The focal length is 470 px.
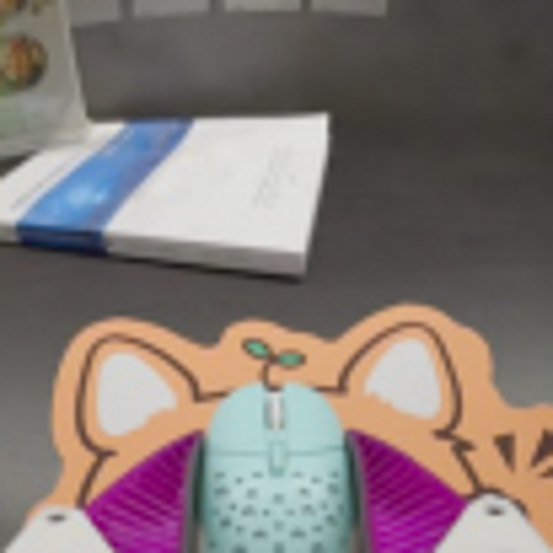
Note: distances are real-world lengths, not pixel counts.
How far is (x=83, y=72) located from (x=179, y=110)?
0.131 m

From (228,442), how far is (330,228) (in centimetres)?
24.4

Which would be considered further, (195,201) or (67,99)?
(67,99)

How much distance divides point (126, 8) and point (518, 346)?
0.513 meters

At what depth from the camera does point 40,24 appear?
39.0cm

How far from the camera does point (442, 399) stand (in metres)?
0.223

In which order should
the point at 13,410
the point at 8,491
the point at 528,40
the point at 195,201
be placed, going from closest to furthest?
the point at 8,491 → the point at 13,410 → the point at 195,201 → the point at 528,40

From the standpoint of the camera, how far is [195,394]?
0.743 ft

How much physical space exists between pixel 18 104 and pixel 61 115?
5.5 cm

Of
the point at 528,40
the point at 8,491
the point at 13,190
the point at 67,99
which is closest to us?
the point at 8,491

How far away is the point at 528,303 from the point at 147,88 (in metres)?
0.467

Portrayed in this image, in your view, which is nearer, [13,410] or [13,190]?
[13,410]

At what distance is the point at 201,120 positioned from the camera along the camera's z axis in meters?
0.500

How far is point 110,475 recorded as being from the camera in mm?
186

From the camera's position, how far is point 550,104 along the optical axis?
543mm

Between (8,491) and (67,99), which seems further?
(67,99)

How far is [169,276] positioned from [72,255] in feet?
0.279

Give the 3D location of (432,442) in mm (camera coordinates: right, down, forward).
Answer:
(73, 78, 202)

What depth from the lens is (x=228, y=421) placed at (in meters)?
0.151

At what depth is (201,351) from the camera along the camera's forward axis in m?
0.250

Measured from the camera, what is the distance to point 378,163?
18.43 inches

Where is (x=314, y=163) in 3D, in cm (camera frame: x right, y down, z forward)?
(3.2, -9.6, 39.3)

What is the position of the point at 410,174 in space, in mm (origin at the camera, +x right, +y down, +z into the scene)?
(134, -101, 448)
